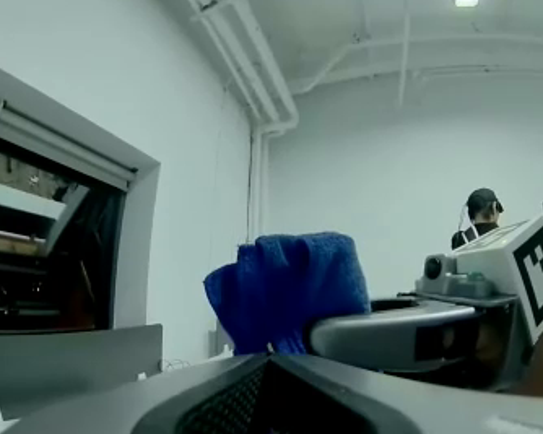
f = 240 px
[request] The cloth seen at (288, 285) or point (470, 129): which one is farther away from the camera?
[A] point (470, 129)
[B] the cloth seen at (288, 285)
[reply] [A]
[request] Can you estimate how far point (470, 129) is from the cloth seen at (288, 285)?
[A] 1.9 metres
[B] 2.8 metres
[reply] [B]
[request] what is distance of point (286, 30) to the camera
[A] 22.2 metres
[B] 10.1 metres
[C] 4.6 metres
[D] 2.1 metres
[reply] [D]
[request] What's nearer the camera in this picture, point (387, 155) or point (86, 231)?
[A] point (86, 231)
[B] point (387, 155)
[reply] [A]
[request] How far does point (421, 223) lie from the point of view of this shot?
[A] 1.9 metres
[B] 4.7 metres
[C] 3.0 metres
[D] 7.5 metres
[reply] [A]
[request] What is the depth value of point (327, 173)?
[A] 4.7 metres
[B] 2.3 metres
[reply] [B]
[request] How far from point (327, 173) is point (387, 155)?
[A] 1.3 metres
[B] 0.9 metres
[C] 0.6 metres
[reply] [C]
